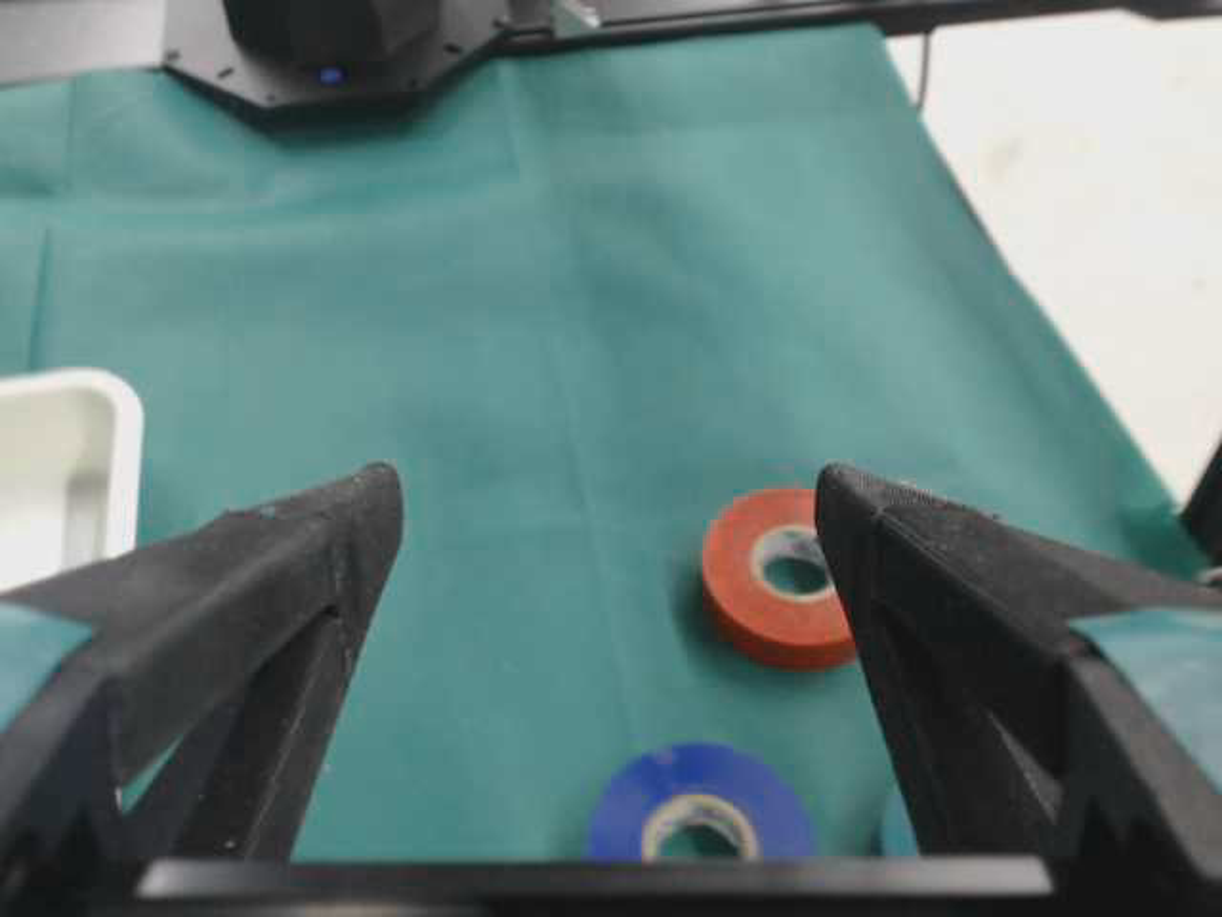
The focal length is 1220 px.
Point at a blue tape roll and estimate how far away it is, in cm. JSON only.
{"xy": [680, 784], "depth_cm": 41.0}
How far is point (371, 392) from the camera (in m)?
0.56
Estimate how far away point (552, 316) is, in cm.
58.6
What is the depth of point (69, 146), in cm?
67.6
